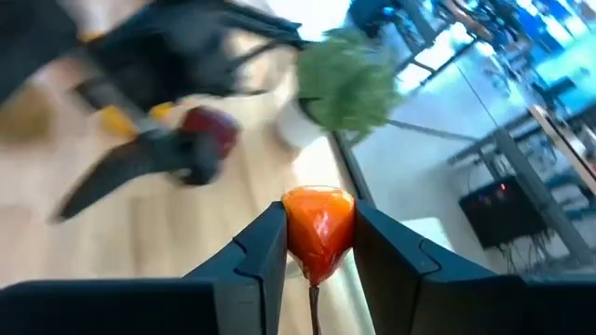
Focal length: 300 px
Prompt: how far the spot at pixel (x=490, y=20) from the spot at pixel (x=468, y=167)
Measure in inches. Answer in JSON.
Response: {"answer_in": 59.9}

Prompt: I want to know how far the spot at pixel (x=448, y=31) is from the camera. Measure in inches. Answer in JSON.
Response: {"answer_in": 118.3}

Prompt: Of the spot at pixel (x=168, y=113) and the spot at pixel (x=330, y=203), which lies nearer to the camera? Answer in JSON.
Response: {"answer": "spot at pixel (x=330, y=203)"}

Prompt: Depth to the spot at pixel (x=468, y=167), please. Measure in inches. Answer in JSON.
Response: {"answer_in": 121.5}

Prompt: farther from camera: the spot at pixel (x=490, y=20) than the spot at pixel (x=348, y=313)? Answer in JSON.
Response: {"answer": true}

